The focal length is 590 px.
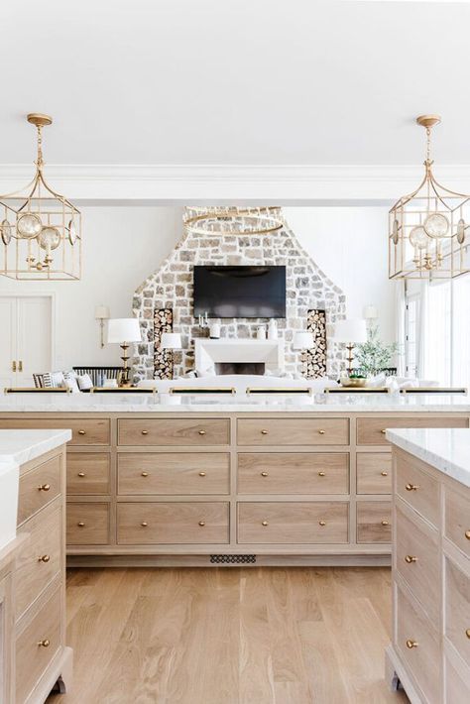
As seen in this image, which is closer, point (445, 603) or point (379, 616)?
point (445, 603)

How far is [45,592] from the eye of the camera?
191 cm

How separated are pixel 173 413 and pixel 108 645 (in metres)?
1.25

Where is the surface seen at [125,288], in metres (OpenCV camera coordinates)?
(-2.08, -1.21, 11.20)

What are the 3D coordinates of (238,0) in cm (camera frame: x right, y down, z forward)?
(1, -143, 240)

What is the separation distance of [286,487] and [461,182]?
2877 mm

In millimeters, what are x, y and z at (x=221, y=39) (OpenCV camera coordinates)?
(-61, -1424, 2691)

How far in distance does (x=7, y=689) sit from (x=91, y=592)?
64.1 inches

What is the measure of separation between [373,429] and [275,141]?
6.69 feet

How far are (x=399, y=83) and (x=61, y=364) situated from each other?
29.1ft

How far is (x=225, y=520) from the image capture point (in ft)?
10.9

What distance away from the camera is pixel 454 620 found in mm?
1528

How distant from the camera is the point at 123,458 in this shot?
334cm

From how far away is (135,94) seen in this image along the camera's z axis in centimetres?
329

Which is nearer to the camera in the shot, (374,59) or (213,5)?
(213,5)

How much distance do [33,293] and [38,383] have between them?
11.6 ft

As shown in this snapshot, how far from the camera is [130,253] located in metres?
11.2

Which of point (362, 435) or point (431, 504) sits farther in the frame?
point (362, 435)

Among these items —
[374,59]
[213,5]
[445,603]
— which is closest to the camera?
[445,603]

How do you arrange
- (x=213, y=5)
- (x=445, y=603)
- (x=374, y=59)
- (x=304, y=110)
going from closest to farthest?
(x=445, y=603) → (x=213, y=5) → (x=374, y=59) → (x=304, y=110)

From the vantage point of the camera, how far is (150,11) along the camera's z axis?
2480 mm

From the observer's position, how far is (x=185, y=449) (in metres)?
3.34

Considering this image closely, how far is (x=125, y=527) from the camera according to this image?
3320mm
